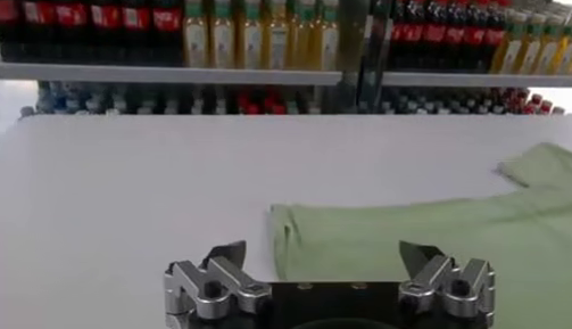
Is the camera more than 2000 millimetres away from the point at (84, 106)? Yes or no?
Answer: no
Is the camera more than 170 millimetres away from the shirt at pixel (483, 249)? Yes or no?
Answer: yes
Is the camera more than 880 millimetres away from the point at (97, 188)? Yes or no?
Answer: no
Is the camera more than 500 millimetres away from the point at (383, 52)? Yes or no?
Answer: yes
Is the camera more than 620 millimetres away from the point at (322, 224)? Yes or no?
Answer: no
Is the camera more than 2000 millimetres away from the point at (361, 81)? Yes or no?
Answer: no
